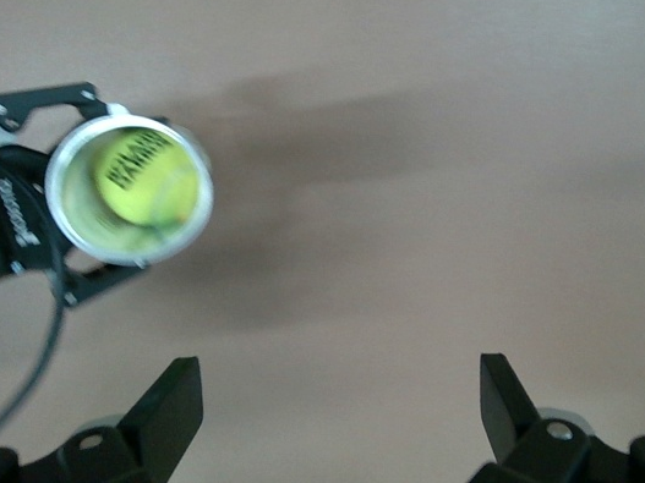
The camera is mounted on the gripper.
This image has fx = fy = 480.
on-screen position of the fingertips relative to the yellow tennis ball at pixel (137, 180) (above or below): below
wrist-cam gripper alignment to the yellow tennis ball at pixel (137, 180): left by 0.119 m, up by 0.054 m
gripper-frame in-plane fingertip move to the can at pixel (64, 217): left by 0.151 m, up by 0.036 m
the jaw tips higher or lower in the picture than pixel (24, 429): higher
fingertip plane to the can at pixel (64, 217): 0.090 m
